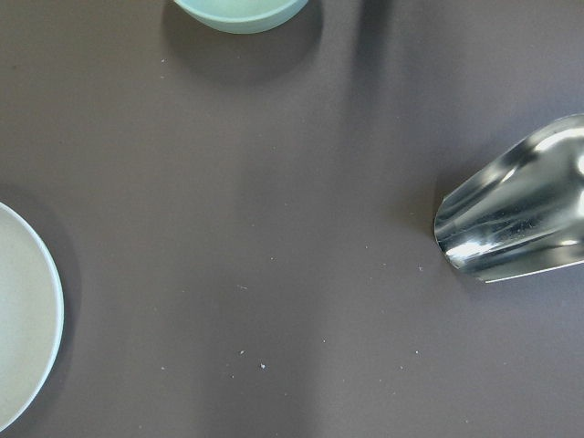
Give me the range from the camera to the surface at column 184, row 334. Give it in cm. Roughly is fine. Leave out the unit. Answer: 34
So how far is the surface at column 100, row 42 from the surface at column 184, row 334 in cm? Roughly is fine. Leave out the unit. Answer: 26
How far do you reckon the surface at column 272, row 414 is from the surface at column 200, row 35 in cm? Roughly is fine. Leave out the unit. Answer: 31
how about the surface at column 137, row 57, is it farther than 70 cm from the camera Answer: Nope
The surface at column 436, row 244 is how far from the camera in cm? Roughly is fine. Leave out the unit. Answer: 33
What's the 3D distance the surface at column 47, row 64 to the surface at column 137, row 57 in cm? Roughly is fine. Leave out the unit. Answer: 8
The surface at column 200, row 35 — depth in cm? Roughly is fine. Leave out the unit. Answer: 36
